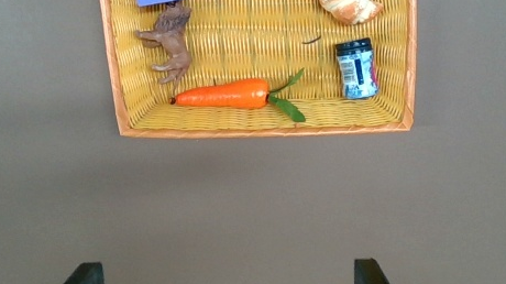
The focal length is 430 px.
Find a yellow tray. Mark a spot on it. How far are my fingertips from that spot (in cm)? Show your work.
Where the fingertips would meet: pixel (231, 266), depth ≈ 16.4 cm
Yellow tray: pixel (110, 12), depth ≈ 53.0 cm
Ahead = object depth - fingertip depth = 53.0 - 16.4 = 36.6 cm
Right of the fingertips ≈ -17.5 cm
Down from the fingertips ≈ -18.4 cm
Straight-line distance = sqrt(ahead^2 + right^2 + down^2) = sqrt(36.6^2 + (-17.5)^2 + (-18.4)^2) = 44.5 cm
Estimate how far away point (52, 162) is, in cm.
63.6
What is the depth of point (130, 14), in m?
0.565
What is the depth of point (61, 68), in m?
0.609
